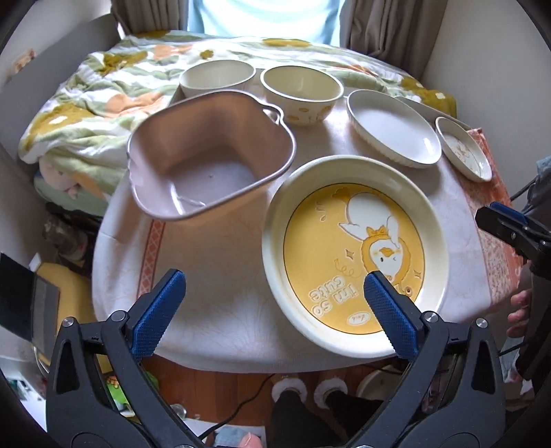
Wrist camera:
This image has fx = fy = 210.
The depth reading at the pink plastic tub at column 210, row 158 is 0.250 m.
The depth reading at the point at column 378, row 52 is 0.979 m.
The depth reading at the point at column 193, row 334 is 0.156 m.
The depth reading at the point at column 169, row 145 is 0.226 m.
